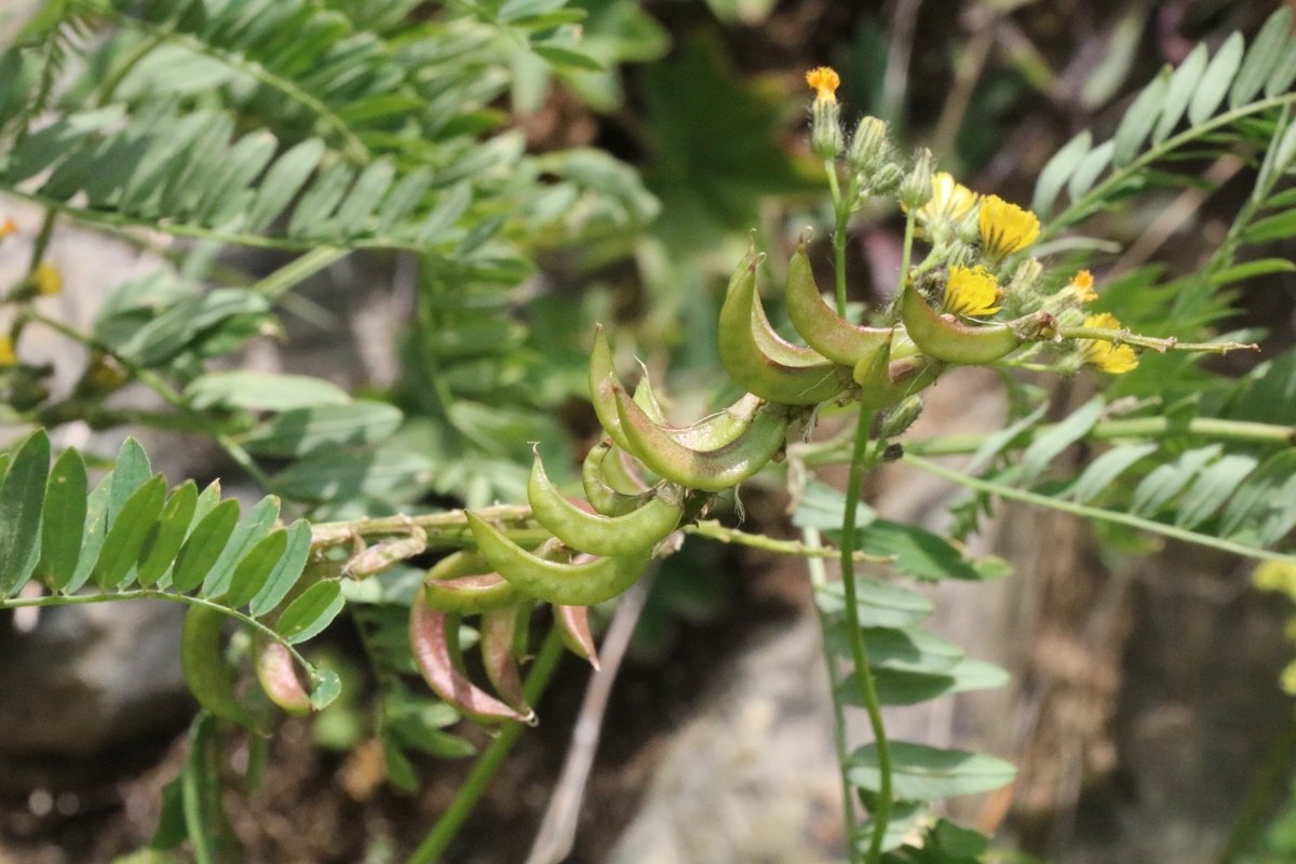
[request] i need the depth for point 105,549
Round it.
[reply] It's roughly 0.29m from the lens.
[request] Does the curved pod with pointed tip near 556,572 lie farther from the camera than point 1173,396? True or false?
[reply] False
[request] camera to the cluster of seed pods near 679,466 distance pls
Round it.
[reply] Estimated at 0.26m.
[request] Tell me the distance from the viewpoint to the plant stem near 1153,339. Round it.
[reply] Approximately 0.26m.
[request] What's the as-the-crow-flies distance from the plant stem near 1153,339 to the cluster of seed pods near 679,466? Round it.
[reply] roughly 0.07m
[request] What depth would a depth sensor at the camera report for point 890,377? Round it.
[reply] Maybe 0.26m.
